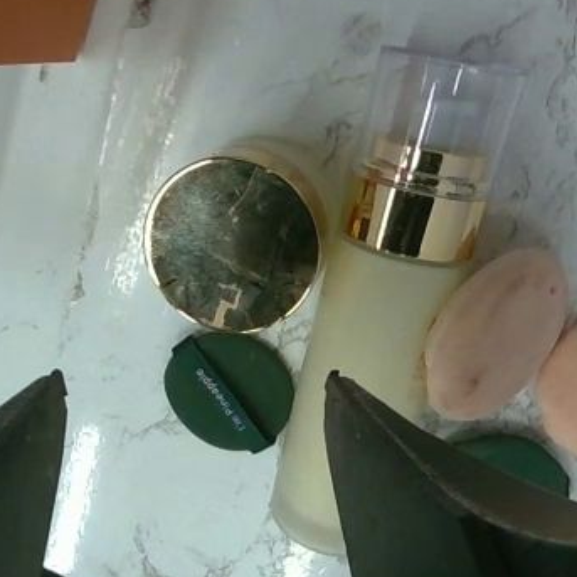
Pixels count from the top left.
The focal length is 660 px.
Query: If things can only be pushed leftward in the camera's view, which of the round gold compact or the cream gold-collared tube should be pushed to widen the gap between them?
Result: The round gold compact.
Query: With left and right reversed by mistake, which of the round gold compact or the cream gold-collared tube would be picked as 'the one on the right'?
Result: The round gold compact.
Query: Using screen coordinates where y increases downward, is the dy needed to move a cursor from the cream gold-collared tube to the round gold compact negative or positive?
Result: Positive.
